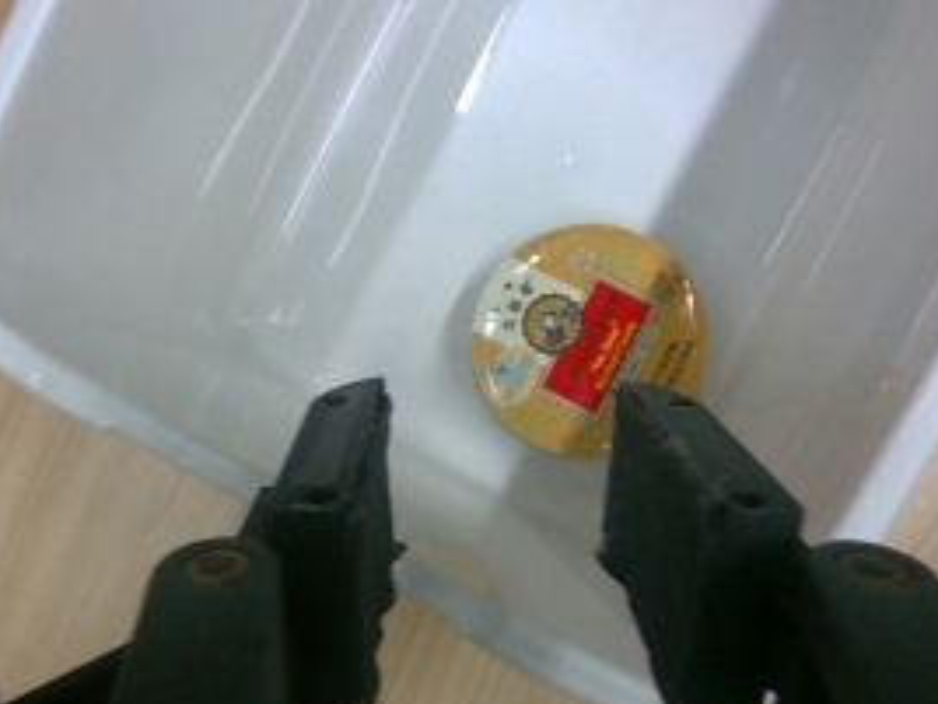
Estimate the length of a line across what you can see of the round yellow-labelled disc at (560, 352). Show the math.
Physical size ≈ 6.9 cm
Endpoints: (490, 405), (678, 264)
Apparent size = √((678 − 490)² + (405 − 264)²) = 235 px
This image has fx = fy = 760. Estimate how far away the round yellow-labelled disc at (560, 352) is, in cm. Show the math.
Depth = focal length × physical size ÷ apparent size = 760 × 6.9 ÷ 235 = 22.3 cm
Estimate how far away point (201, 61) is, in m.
0.190
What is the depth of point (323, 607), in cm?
7.9
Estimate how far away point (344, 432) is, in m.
0.093
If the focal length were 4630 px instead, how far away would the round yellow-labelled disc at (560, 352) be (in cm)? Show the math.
Depth = focal length × physical size ÷ apparent size = 4630 × 6.9 ÷ 235 = 135.9 cm
